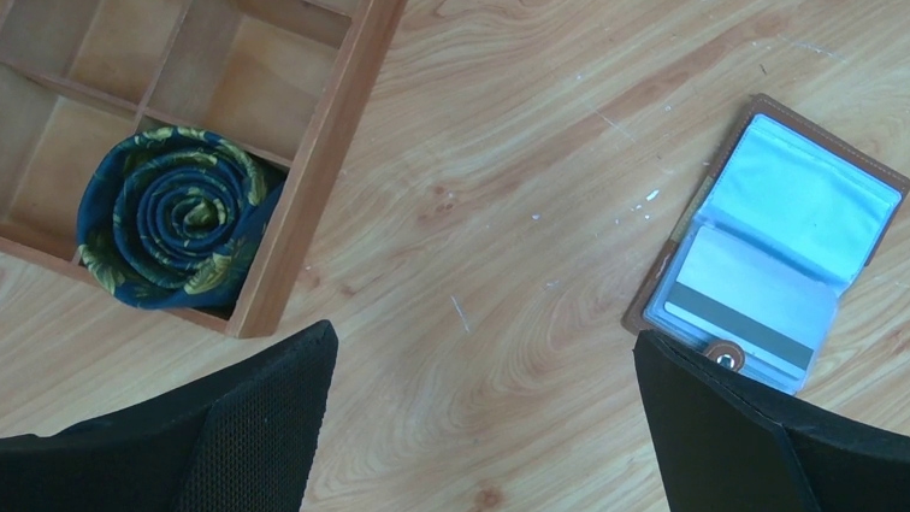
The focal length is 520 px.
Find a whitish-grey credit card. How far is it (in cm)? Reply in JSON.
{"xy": [761, 305], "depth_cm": 28.6}
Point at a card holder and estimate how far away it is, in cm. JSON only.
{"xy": [778, 233], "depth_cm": 29.1}
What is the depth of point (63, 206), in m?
0.30
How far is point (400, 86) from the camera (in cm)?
31.0
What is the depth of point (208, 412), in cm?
8.3
